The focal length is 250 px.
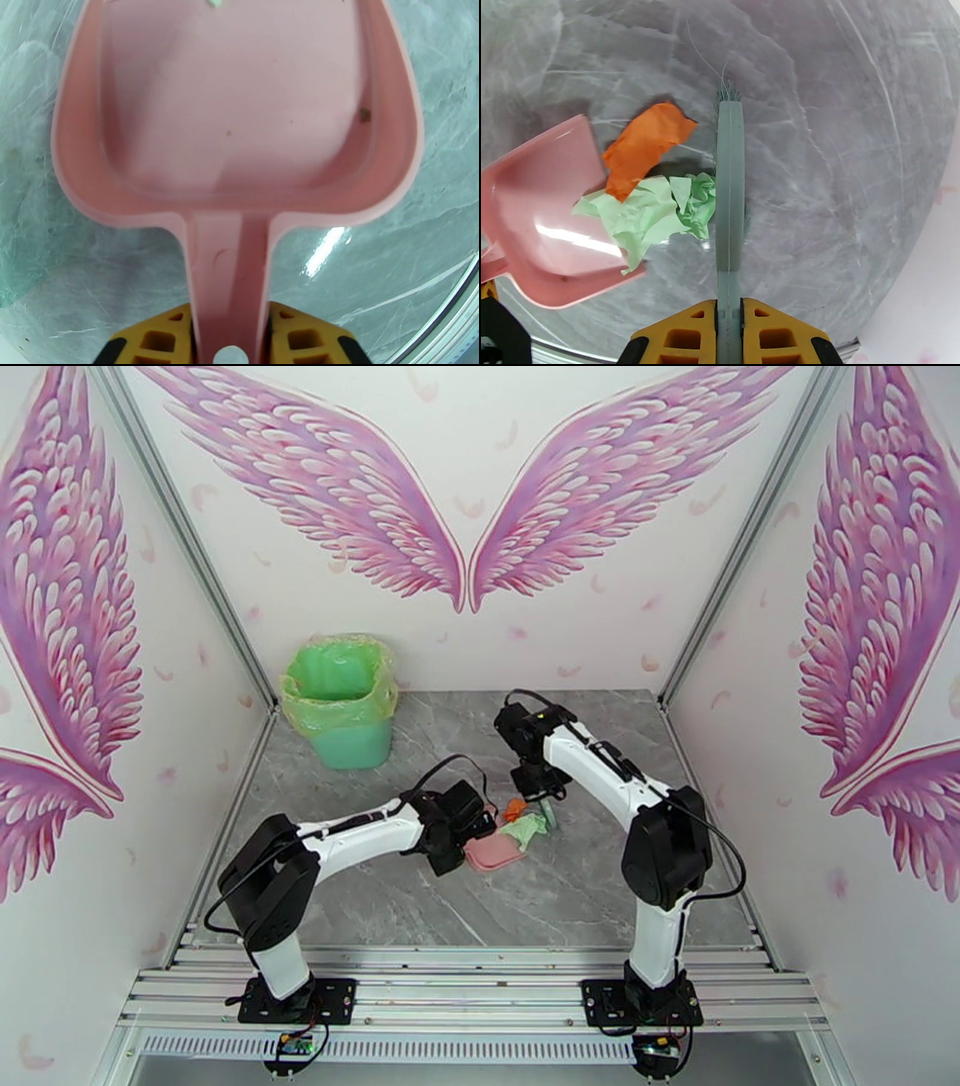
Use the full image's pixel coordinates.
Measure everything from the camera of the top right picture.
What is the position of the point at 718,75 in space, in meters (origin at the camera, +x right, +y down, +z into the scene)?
(-0.006, -0.079, 0.176)

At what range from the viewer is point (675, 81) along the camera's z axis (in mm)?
170

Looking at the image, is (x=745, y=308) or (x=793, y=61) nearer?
(x=745, y=308)

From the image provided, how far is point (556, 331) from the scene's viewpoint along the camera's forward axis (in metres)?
0.22

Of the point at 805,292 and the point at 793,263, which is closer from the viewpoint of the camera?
the point at 793,263

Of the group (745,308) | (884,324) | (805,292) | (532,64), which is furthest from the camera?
(884,324)

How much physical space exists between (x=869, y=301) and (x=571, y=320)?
1.474ft

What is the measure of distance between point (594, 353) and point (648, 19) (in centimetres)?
38.5

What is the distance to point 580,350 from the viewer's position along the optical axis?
0.23m

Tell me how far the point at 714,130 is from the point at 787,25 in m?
0.11

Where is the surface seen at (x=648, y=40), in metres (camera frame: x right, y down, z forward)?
(-0.057, -0.102, 0.155)

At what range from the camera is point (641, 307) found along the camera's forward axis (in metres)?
0.23

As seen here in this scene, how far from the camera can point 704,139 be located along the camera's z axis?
0.624 feet

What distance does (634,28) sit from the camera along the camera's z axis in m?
0.15

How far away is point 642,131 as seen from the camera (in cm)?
17.4

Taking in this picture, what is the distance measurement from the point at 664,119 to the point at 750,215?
0.11 m

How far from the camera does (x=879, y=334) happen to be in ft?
1.28

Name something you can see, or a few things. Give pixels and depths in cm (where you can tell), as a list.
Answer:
- orange paper scrap [645, 147]: 17.8 cm
- teal brush [730, 179]
- dustpan [541, 210]: 16.7 cm
